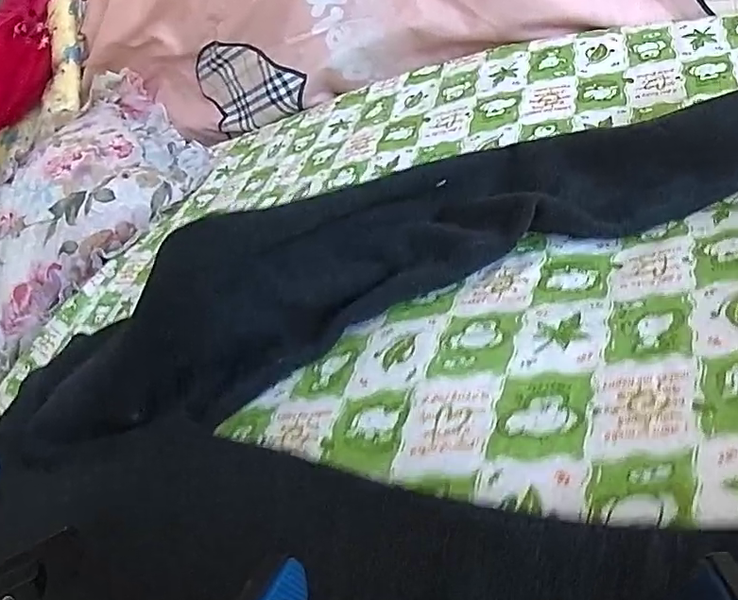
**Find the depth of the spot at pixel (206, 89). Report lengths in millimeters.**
699mm

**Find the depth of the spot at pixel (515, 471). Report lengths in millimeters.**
200mm

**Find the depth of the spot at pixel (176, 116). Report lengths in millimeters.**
754mm

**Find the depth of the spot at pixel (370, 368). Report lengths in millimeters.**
289mm

